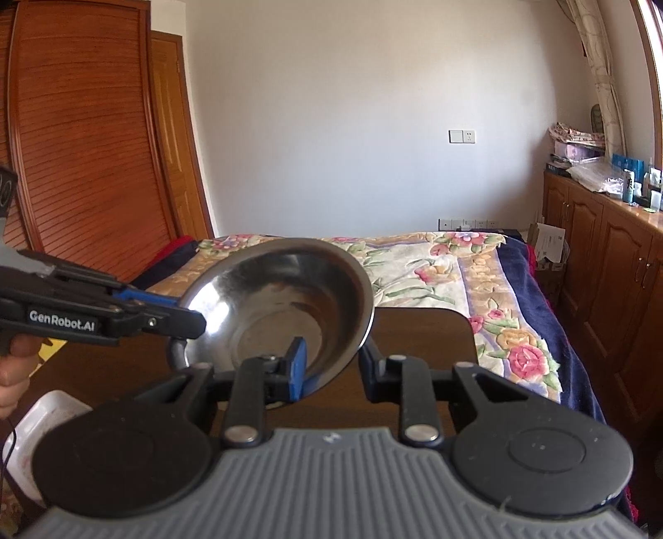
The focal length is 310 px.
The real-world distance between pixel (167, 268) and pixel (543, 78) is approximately 2.4 m.
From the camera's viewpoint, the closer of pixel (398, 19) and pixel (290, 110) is pixel (398, 19).
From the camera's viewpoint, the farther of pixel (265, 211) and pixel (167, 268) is pixel (265, 211).
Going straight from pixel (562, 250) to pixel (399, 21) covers 1.7 m.
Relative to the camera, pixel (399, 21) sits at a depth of 1.4 m.
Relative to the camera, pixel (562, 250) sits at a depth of 1.4 m.
